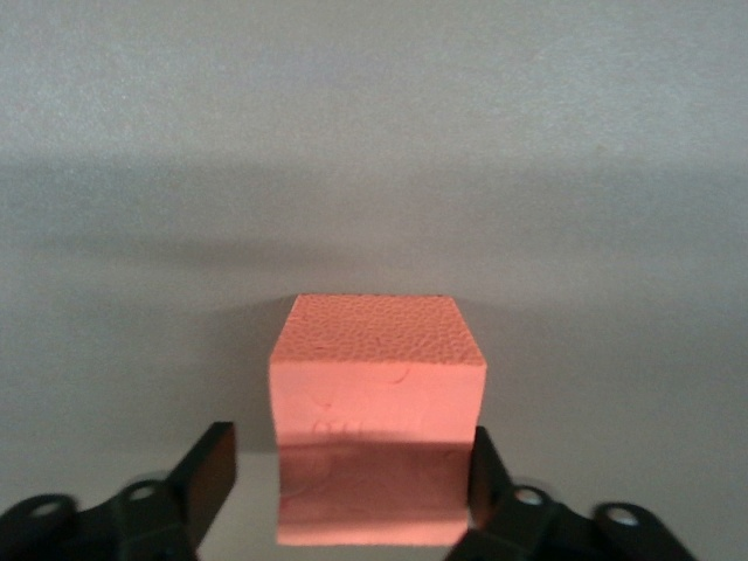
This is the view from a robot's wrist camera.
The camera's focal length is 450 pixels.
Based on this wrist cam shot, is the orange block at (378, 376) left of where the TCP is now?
No

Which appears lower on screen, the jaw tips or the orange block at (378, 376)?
The jaw tips

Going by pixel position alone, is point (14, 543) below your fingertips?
Yes

